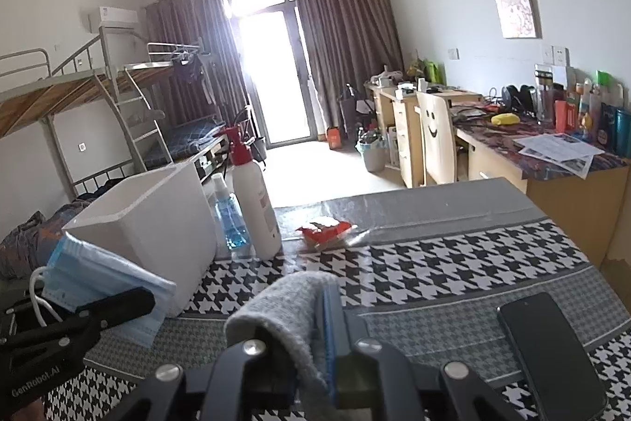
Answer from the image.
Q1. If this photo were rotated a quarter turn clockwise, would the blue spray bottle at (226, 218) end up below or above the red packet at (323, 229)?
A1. Above

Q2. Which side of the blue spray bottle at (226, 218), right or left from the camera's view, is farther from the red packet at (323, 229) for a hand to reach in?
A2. Left

